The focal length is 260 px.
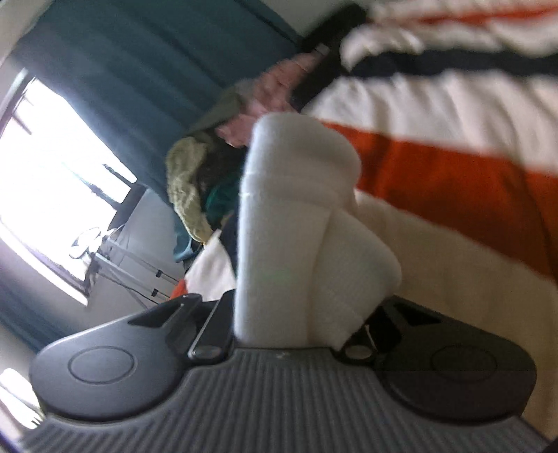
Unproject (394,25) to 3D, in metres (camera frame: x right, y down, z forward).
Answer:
(0.219, -0.386, 0.370)

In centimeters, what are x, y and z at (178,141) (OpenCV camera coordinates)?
(-56.3, -41.8, 125.0)

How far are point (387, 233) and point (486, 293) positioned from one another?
10.9 centimetres

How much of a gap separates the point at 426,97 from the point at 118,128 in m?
1.51

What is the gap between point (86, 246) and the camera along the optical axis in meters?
1.15

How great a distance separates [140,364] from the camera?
0.154 feet

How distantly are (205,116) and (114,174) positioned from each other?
0.77m

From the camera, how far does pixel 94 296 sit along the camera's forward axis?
1.44 meters

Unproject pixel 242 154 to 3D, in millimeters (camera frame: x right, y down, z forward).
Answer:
(-185, -284, 1097)

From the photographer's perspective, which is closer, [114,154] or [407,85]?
[407,85]

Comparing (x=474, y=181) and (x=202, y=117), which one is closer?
(x=474, y=181)

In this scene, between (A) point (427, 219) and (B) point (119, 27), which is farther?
(B) point (119, 27)

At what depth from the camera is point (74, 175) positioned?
1318mm

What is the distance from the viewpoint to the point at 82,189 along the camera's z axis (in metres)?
1.38

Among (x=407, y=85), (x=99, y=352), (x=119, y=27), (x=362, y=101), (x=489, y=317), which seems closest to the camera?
(x=99, y=352)

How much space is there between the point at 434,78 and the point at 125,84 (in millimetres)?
1527

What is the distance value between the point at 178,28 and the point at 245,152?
0.94 metres

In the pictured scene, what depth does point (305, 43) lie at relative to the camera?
50.17 inches

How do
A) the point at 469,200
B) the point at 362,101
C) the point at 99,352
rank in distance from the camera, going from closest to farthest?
the point at 99,352 < the point at 469,200 < the point at 362,101

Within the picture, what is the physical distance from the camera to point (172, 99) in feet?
4.10

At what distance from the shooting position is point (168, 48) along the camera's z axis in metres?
1.14

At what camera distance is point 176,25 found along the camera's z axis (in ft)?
3.60

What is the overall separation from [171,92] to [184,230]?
79.4cm
